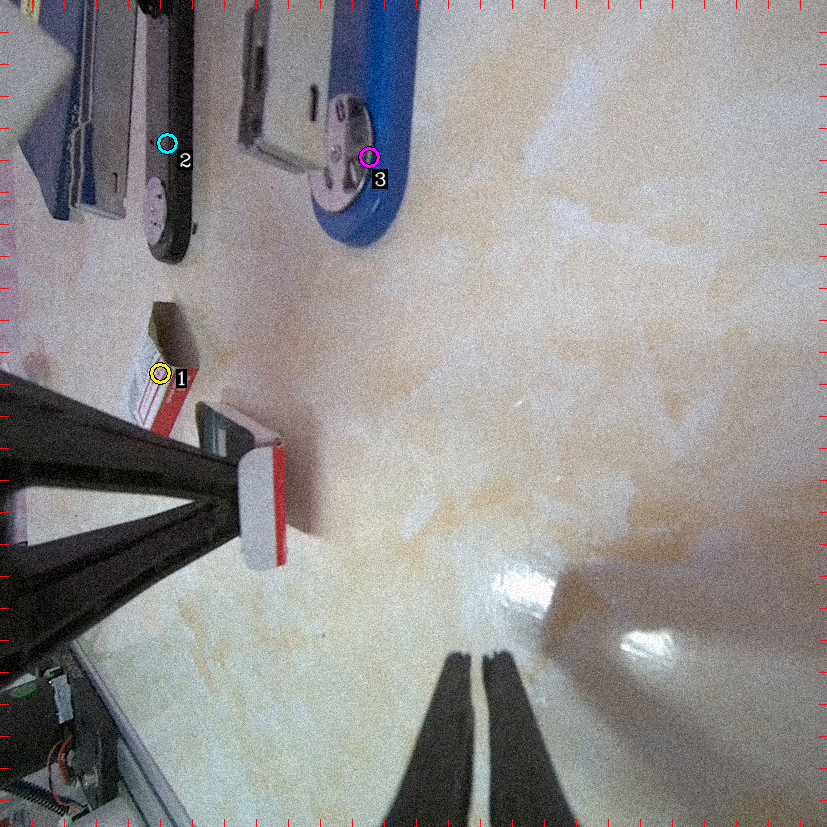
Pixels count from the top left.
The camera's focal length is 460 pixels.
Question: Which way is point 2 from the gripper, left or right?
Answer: Left

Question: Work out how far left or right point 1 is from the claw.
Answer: 0.144 m to the left

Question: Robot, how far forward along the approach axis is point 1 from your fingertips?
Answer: 0.141 m

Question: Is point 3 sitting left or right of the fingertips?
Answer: Left

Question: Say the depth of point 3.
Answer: 0.123 m

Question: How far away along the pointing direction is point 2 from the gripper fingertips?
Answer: 0.180 m

